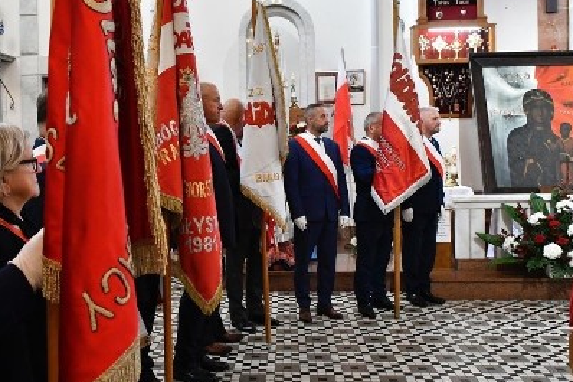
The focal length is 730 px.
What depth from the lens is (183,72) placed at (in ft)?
10.9

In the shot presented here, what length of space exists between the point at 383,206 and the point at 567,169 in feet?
9.25

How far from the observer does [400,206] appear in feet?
20.4

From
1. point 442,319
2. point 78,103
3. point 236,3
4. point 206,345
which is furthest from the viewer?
point 236,3

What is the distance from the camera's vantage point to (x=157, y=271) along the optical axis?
2171 millimetres

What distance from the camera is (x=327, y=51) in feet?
32.1

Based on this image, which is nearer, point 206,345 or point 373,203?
point 206,345

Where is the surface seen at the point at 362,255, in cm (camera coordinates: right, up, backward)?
(63, -54, -625)

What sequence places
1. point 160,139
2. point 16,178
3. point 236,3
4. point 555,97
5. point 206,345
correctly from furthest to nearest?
point 236,3, point 555,97, point 206,345, point 160,139, point 16,178

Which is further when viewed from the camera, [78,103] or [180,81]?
[180,81]

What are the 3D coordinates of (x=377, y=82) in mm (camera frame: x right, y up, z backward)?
(1211, 1440, -9705)

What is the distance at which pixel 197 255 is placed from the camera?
11.3 ft

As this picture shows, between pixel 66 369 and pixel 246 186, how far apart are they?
11.9 ft

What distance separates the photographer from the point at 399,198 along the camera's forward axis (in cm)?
595

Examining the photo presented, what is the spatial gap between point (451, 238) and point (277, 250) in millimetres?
1705

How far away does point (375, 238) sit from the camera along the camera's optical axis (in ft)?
20.5

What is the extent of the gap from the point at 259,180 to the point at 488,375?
1.98 m

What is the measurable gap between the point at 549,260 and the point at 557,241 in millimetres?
183

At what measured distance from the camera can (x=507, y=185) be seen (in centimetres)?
774

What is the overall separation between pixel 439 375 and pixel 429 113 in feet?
8.74

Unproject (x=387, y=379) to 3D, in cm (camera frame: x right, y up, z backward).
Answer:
(61, -115, -458)

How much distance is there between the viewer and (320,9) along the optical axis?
9739 mm
